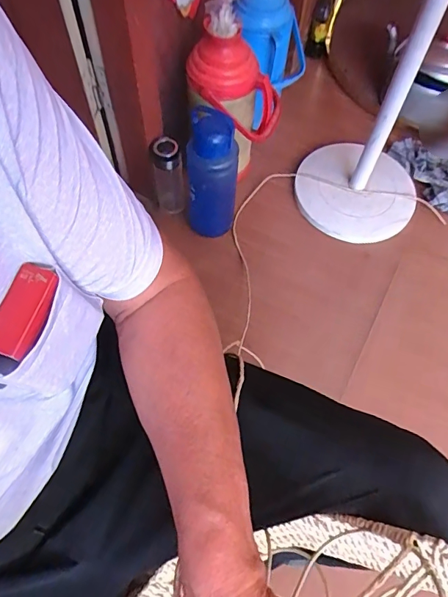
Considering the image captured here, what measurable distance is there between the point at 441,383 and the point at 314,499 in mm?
656

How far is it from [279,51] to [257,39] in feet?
0.170

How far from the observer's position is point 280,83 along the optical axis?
100.7 cm

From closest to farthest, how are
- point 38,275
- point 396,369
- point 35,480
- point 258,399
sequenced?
point 38,275, point 35,480, point 258,399, point 396,369

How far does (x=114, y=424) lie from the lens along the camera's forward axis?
0.414 metres

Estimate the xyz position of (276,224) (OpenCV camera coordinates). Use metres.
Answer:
(0.128, -0.179, 1.064)

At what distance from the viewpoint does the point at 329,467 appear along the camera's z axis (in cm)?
37.9

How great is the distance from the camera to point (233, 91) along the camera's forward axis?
842mm

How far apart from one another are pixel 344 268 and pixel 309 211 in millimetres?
164

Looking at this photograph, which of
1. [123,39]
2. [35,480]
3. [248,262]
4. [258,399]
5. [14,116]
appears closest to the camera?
[14,116]

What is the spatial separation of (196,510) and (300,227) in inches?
34.05

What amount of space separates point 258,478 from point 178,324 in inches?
6.48

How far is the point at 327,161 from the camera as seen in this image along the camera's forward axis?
44.11 inches

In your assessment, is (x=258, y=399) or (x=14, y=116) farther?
(x=258, y=399)

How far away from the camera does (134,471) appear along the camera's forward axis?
41.4cm

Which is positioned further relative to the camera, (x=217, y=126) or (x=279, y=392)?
(x=217, y=126)

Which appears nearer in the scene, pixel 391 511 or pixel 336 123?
pixel 391 511

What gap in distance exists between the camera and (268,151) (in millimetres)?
1127

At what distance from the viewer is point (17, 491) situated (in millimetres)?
345

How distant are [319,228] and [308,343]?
28.6 cm

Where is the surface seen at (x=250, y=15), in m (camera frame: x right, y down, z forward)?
(0.055, -0.577, 0.890)

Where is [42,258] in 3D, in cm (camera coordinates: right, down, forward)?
(-11.2, -2.5, 27.0)

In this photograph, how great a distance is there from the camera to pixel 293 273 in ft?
3.364
